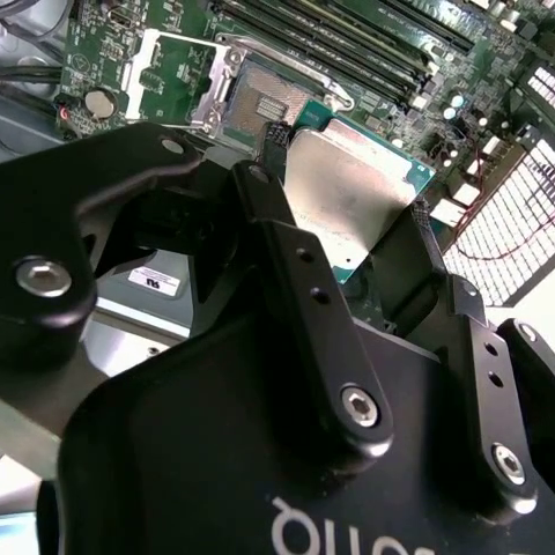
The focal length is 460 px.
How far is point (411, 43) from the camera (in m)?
0.296
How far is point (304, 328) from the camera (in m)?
0.075
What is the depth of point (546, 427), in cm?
10.9
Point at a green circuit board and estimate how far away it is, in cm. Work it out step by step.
Pixel: (391, 51)
Endpoints: (63, 80), (505, 80)
Apparent size = 505 - 63 = 442 px
Physical size ≈ 30.9 cm
Distance = focal length · physical size / apparent size = 460 · 30.9 / 442 = 32.2 cm
